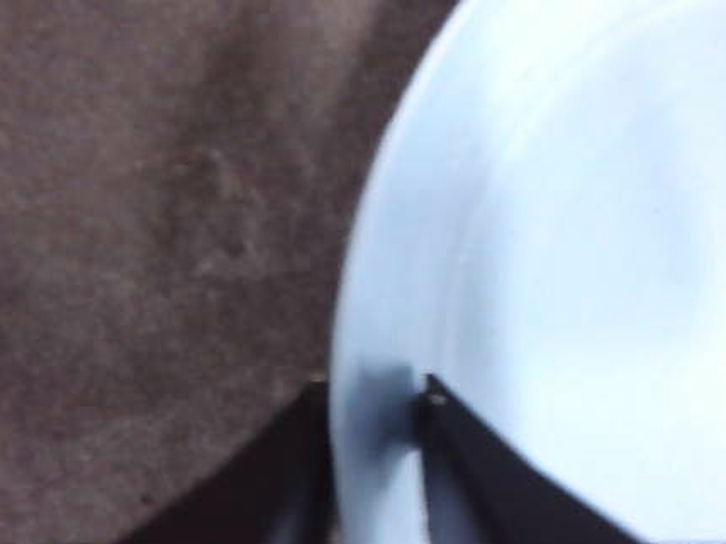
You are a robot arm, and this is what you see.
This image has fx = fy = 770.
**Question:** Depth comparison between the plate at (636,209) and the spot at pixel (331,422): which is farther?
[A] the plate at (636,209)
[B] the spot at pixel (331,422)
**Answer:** A

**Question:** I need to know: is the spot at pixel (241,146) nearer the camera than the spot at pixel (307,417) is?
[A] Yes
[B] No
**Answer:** B

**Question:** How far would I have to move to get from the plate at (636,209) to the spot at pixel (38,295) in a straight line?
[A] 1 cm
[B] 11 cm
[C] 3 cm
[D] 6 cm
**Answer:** B

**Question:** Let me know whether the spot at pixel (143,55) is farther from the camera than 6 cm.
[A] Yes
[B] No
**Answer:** A

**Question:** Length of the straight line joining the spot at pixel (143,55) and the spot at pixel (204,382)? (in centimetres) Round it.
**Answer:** 6 cm

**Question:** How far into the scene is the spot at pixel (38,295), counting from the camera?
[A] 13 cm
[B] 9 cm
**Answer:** A

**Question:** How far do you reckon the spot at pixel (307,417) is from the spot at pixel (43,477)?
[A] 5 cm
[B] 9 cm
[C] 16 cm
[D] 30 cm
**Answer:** A

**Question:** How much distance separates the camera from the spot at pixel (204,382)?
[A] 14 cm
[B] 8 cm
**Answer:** A

